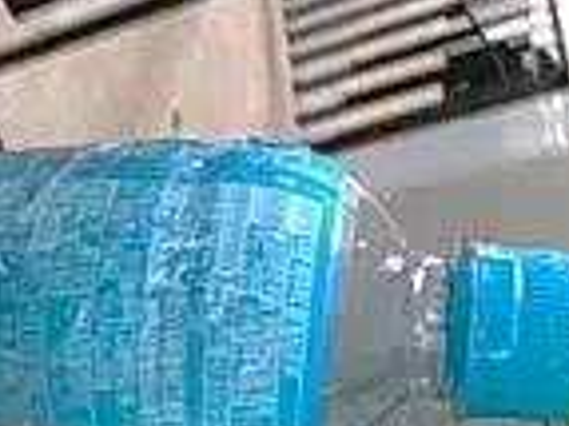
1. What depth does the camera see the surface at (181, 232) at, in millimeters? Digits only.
125
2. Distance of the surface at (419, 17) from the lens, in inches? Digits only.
132.2
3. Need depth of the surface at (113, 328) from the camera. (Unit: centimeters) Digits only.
12.4
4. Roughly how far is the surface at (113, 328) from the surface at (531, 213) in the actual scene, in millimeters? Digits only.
220
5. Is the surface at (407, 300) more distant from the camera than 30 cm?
No
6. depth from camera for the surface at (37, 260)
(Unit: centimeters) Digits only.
13.0
